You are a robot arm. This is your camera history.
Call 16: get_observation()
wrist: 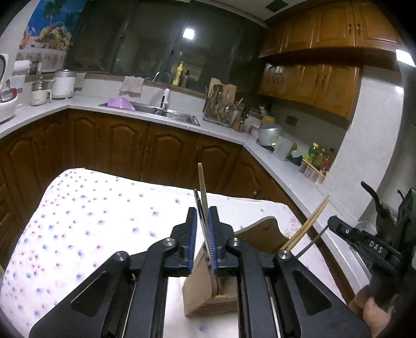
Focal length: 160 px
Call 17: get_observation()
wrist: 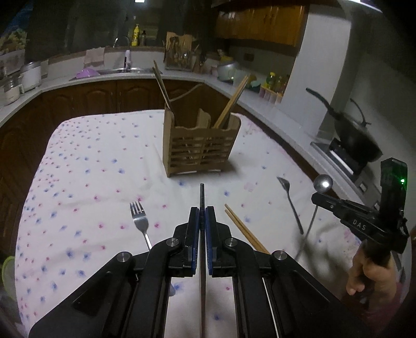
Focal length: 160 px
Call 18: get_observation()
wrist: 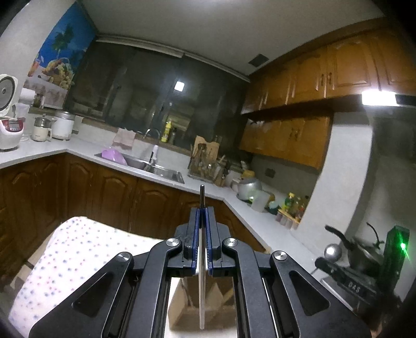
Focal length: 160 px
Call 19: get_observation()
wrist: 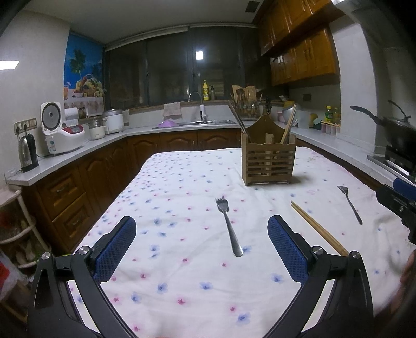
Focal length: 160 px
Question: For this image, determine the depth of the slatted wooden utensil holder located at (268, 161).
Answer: 39.4 cm.

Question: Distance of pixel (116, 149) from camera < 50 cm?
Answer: No.

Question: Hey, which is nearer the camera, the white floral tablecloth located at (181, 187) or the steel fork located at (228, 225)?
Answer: The steel fork.

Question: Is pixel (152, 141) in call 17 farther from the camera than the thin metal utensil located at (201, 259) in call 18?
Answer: Yes.

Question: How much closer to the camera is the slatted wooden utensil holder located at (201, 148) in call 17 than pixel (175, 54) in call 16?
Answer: 105.6 cm.

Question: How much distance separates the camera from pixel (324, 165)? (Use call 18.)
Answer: 79.0 cm.

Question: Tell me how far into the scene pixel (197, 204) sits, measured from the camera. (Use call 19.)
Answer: 35.2 cm.

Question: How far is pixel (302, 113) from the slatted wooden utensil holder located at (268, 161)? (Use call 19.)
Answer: 112.6 cm.

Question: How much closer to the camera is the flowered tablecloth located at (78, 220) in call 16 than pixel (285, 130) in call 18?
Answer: 93.2 cm.

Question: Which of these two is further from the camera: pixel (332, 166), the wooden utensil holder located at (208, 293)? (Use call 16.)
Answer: Pixel (332, 166).

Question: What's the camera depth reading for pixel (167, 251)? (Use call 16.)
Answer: 7.0 cm.

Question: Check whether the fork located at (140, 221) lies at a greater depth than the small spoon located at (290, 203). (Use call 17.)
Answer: No.

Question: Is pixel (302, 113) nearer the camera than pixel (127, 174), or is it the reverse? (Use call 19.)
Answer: Pixel (302, 113).

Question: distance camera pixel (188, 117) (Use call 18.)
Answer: 184.7 cm.

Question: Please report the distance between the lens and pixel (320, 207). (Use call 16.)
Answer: 19.3 cm.

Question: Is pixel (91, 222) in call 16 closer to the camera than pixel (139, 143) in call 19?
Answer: Yes.

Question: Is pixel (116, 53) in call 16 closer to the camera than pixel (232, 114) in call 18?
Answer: Yes.

